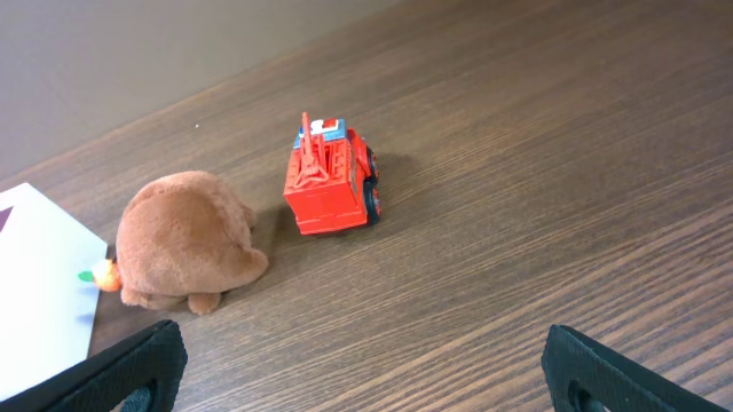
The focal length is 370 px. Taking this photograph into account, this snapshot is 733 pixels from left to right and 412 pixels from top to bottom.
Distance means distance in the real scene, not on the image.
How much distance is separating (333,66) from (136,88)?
293mm

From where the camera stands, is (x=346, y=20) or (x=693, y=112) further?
(x=346, y=20)

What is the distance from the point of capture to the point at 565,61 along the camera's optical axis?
375 mm

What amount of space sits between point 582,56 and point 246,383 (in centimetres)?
42.2

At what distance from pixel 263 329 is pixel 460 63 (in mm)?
349

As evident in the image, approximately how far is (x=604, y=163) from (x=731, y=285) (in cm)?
11.0

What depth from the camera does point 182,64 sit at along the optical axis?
53.8cm

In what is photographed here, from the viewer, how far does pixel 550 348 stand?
3.65 inches

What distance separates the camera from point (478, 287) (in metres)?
0.240

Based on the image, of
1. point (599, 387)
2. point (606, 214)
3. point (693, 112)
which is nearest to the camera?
point (599, 387)

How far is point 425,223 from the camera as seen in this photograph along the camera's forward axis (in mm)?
285

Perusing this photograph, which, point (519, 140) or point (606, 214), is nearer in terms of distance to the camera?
point (606, 214)

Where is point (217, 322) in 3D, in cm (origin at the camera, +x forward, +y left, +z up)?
(27.6, 10.9, -8.8)

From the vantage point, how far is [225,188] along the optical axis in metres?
0.274

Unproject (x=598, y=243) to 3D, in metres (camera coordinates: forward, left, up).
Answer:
(0.238, -0.152, -0.025)

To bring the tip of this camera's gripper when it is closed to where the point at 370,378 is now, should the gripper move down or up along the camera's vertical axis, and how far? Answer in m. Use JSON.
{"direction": "down", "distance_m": 0.068}

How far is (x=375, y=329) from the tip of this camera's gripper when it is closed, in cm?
15.2

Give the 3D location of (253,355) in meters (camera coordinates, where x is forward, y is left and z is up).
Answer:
(0.250, 0.074, -0.102)

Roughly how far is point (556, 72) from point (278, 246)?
1.038 ft

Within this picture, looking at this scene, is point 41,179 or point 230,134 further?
point 41,179

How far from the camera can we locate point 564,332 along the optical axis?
0.087m

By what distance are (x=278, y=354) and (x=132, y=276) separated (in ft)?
0.365

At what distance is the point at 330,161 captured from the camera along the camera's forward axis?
25.3 centimetres

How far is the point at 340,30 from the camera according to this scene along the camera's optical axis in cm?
57.7

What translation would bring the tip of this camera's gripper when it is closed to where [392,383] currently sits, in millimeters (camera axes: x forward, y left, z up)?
(120, -17, -69)

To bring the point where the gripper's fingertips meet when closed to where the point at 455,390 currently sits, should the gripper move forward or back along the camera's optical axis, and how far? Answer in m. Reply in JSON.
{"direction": "forward", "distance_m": 0.109}

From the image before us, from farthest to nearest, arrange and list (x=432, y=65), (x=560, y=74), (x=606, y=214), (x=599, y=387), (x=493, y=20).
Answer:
(x=493, y=20) → (x=432, y=65) → (x=560, y=74) → (x=606, y=214) → (x=599, y=387)
